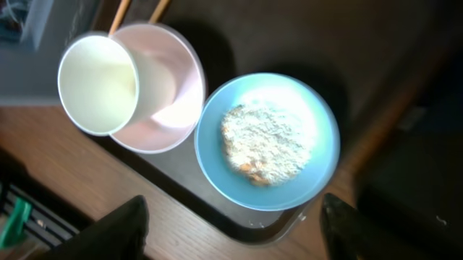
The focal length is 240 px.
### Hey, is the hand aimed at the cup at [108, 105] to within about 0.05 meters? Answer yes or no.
no

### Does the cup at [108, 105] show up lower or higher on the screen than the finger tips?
In the image, the cup at [108, 105] appears higher than the finger tips.

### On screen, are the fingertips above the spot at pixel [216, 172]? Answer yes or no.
No.

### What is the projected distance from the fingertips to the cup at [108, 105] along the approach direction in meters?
About 0.123 meters, forward only.

